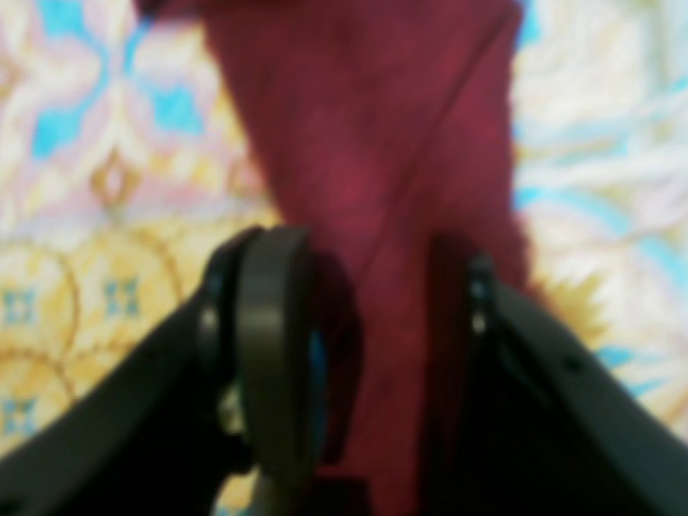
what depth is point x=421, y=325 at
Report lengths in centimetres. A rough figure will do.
~12 centimetres
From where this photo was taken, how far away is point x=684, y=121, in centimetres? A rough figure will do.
~12 centimetres
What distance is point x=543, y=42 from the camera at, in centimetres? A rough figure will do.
~13 centimetres
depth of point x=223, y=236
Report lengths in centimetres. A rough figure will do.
~14 centimetres
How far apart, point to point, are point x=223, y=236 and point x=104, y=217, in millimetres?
~32 millimetres
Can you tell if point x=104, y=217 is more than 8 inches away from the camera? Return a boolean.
False
